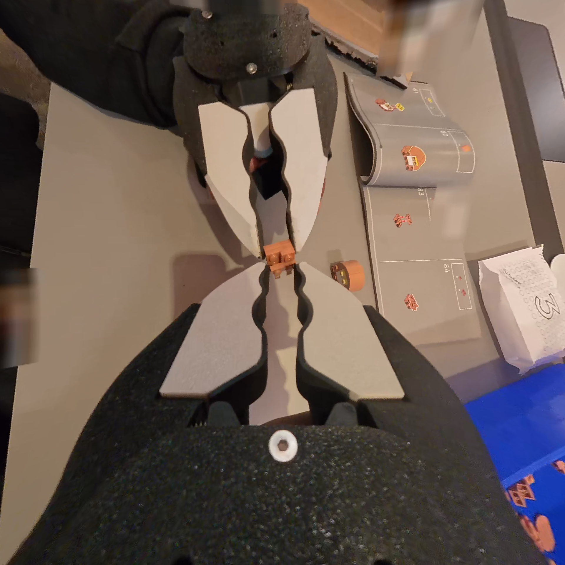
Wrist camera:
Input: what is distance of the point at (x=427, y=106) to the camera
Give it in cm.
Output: approx. 30 cm
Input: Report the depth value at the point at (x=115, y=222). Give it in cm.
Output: approx. 22 cm
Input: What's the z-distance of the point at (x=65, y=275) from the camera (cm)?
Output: approx. 20 cm
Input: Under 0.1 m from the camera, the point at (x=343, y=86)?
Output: no
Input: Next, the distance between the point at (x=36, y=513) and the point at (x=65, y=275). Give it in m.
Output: approx. 0.18 m
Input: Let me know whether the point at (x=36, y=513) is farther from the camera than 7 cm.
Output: yes
